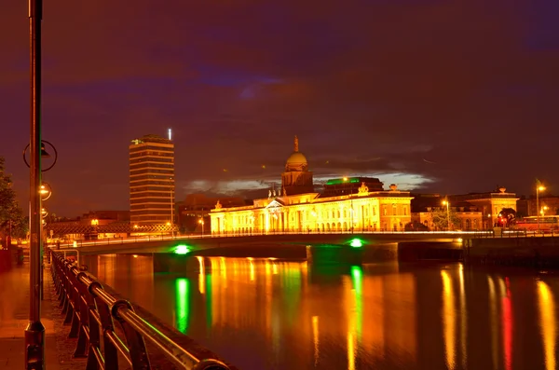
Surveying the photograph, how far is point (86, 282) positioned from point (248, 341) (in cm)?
2613

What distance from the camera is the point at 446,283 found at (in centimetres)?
5750

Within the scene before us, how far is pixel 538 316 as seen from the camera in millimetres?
39000

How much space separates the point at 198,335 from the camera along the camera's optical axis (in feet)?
118

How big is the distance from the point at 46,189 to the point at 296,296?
25.1 m

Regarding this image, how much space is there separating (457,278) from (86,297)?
56.7 meters

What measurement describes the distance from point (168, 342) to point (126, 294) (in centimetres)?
5290

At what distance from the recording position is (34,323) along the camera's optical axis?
882 centimetres

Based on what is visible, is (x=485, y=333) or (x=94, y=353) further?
(x=485, y=333)

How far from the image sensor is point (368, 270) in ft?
251

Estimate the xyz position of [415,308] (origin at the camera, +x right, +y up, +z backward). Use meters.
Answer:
(9.26, -8.46, -43.91)

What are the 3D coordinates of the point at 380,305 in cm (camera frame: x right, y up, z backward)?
(728, -865, -4628)

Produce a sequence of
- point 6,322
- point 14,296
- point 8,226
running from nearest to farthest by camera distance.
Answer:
point 6,322
point 14,296
point 8,226

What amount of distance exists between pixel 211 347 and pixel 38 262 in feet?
78.6

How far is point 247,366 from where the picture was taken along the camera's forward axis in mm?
27406

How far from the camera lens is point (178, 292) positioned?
5647 centimetres

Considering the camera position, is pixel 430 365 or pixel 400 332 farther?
pixel 400 332

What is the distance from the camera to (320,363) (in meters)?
27.3

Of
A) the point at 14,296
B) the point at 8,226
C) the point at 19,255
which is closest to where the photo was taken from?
the point at 14,296

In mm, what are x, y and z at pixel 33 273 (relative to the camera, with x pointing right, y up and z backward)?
(-3509, -1260, -9156)

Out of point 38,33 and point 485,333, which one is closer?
point 38,33

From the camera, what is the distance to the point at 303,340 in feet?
108

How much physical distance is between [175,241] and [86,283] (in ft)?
217
